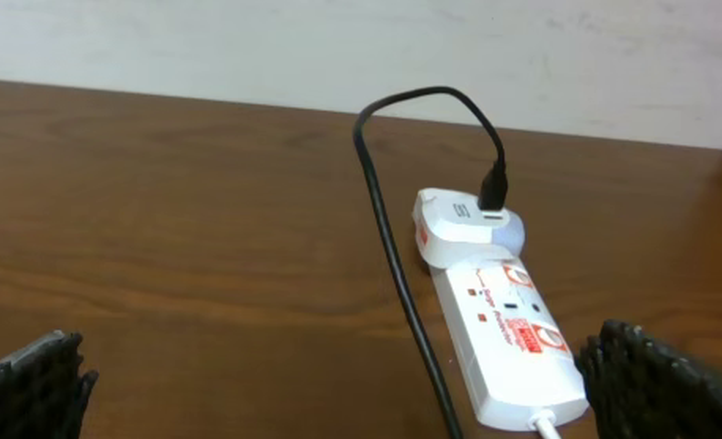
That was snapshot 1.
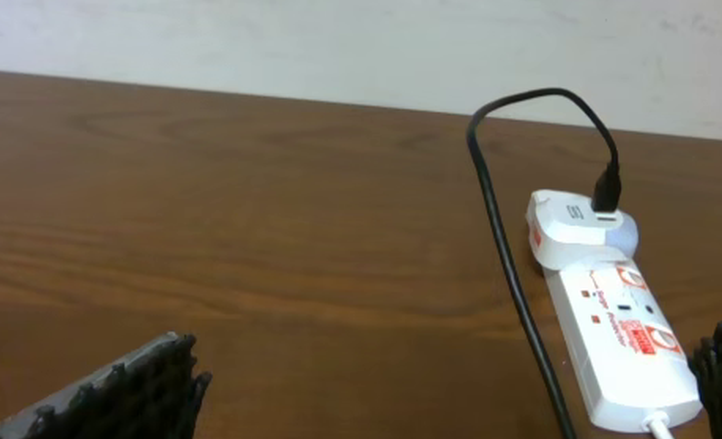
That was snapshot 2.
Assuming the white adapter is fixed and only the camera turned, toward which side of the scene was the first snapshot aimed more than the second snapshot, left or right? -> Right
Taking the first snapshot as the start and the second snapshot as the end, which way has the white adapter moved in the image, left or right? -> Right
